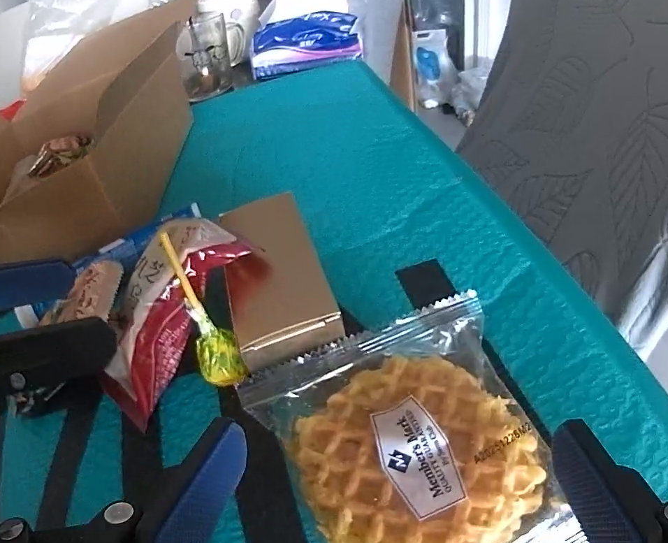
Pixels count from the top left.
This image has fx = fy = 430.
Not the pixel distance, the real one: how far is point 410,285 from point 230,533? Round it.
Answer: about 15 centimeters
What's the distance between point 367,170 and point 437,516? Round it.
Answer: about 25 centimeters
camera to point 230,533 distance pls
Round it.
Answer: about 15 centimeters
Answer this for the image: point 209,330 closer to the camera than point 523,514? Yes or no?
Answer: no
